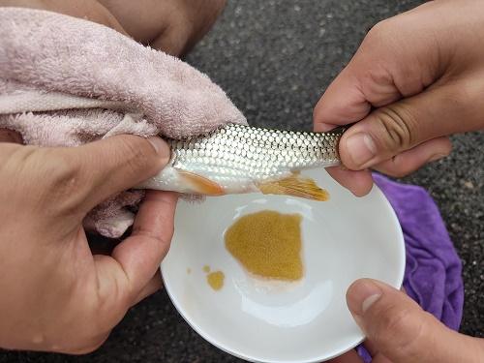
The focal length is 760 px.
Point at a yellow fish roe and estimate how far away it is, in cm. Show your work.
Position in the image: (267, 244)
Opposite edges: (230, 226), (302, 263)
Apparent size = √((302 - 230)² + (263 - 226)²) = 81 px
Actual size ≈ 4.2 cm
Distance from the camera = focal length · actual size / apparent size = 760 · 4.2 / 81 = 39.4 cm
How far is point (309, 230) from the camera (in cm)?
41.1
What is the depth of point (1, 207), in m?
0.265
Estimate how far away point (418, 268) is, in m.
0.439
